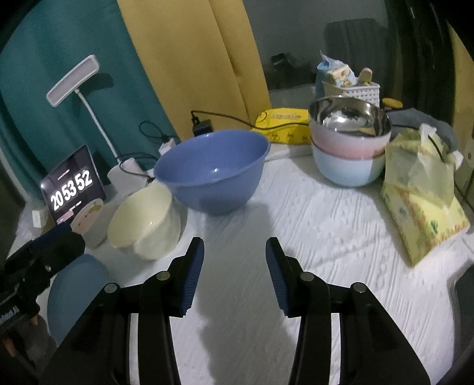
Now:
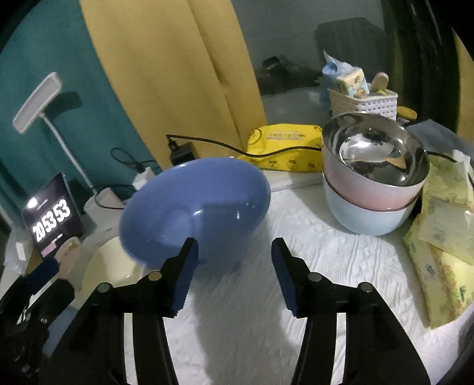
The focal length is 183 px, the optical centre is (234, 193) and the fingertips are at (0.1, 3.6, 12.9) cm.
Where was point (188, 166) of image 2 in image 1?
[207, 137]
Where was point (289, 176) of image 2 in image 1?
[287, 147]
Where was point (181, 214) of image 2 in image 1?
[197, 175]
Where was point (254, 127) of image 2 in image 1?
[261, 110]
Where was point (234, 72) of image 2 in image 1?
[246, 66]
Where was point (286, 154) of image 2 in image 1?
[285, 129]
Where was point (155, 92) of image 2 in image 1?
[181, 77]
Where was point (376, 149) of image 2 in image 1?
[352, 123]
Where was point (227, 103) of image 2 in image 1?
[240, 90]
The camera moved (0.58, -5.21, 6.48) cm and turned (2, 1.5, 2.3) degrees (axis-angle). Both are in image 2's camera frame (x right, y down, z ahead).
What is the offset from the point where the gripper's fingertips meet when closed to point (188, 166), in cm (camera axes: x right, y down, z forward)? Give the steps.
Match in image 1: (207, 137)
Lens distortion: too large to triangulate
Depth ~ 23.2 cm
Right of the camera ~ -6.1 cm
Down from the camera ~ -3.4 cm
Offset = (right, down, depth) - fingertips = (-6.1, -3.4, 23.2) - (0.1, 3.6, 12.9) = (-6.2, -7.0, 10.3) cm
Between the fingers? no
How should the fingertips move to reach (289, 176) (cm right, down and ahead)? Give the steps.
Match in image 1: (287, 147)
Lens distortion: too large to triangulate
Depth ~ 25.9 cm
Right of the camera ~ 8.0 cm
Down from the camera ~ -2.5 cm
Offset = (right, down, depth) - fingertips = (8.0, -2.5, 25.9) - (0.1, 3.6, 12.9) = (7.9, -6.1, 13.0) cm
Between the fingers? no
